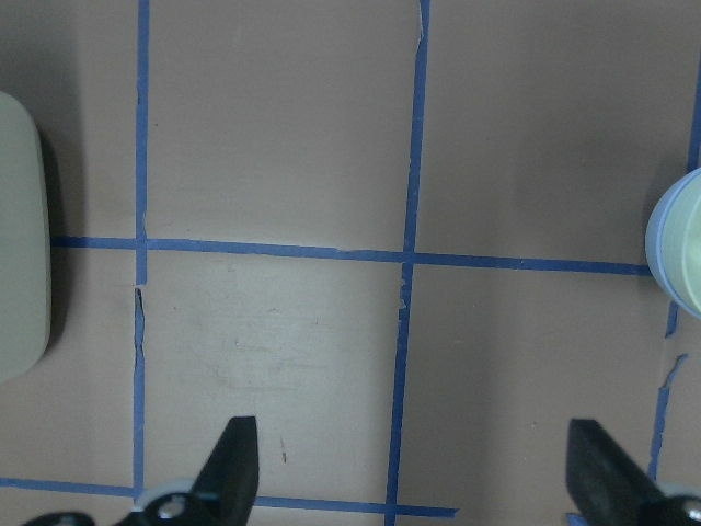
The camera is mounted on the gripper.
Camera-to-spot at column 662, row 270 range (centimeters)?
39.7 centimeters.
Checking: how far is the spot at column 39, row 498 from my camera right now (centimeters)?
49.5 centimeters.
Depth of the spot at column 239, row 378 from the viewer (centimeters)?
47.3 centimeters.
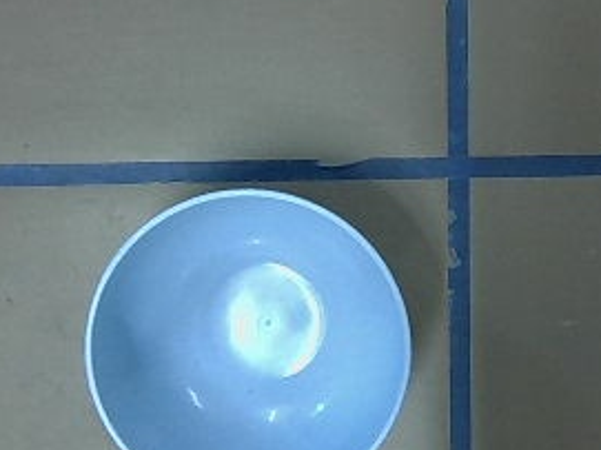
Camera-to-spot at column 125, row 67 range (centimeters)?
48.1 centimeters.
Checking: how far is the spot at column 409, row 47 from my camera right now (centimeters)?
46.4 centimeters.
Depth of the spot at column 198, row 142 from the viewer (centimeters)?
48.4 centimeters.
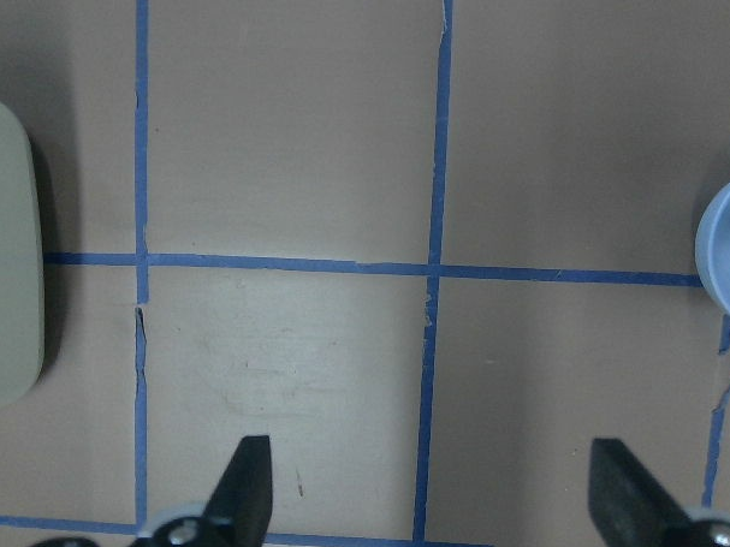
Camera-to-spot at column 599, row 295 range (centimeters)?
45.1 centimeters.
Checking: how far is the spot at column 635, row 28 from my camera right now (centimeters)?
42.7 centimeters.
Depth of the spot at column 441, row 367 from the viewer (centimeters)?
46.4 centimeters.
